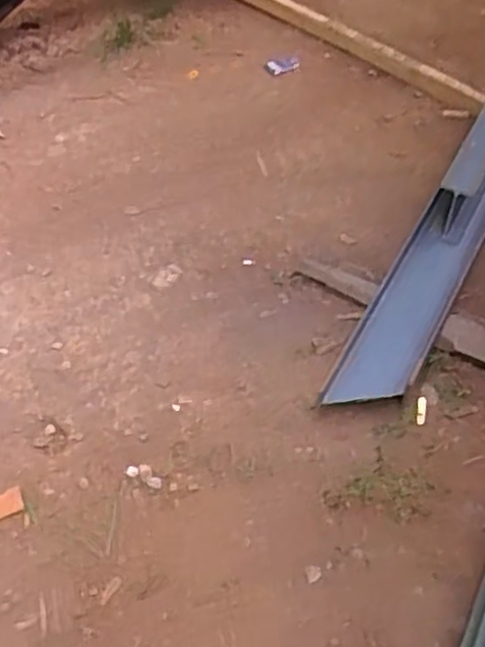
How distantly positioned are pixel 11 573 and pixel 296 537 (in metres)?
0.515

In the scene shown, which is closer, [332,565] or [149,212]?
[332,565]

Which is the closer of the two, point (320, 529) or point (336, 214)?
point (320, 529)

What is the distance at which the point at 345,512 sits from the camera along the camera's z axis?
140.4 centimetres

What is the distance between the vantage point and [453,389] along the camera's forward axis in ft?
5.259

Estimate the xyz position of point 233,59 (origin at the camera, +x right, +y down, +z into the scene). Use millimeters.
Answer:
(-30, -861, 2431)

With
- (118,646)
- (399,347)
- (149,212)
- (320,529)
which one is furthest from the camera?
(149,212)

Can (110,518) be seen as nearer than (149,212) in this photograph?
Yes

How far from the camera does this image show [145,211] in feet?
6.337

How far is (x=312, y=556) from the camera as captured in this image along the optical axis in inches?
52.88

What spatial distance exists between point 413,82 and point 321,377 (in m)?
1.378

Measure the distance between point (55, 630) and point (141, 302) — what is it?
2.470ft

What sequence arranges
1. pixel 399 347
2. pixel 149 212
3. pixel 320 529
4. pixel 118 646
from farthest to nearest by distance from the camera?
pixel 149 212 > pixel 399 347 > pixel 320 529 > pixel 118 646

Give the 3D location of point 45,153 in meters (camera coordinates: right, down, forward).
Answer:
(-0.552, -0.477, 2.077)

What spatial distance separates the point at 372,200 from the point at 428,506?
0.914 meters

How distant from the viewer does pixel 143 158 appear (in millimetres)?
2082

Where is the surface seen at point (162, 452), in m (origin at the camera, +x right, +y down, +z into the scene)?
(-0.160, 0.255, 1.477)

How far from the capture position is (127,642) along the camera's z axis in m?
1.247

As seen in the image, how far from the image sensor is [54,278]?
1.776 meters

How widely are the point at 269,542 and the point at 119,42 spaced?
1836 millimetres

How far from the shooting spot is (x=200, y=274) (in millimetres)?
1802

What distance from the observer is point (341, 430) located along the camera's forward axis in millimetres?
1521

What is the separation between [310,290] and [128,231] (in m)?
0.478
